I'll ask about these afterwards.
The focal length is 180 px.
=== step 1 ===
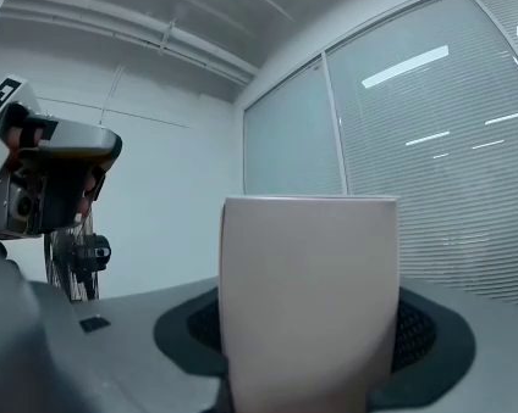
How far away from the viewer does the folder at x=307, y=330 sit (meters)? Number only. 0.07
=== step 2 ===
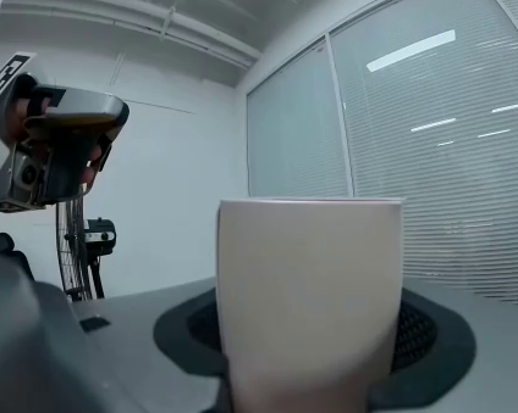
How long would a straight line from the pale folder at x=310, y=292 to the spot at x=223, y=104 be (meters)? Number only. 2.34
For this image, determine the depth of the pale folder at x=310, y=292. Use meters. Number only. 0.07
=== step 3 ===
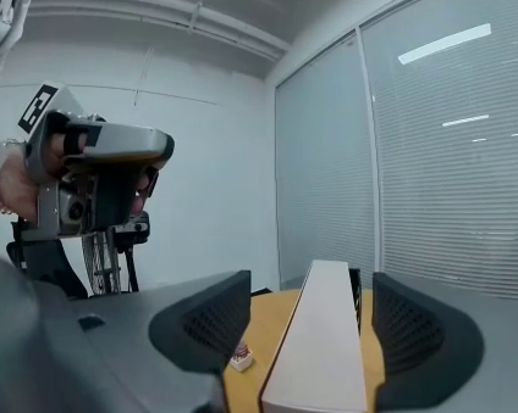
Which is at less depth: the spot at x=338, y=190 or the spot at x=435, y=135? spot at x=435, y=135
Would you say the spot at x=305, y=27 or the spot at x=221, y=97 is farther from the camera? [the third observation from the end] spot at x=221, y=97
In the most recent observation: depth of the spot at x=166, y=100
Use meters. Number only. 1.63
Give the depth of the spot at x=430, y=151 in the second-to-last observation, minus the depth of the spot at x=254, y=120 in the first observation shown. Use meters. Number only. -1.20
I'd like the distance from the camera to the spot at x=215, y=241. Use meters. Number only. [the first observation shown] 1.90
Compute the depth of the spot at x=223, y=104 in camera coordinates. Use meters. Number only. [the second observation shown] 2.01
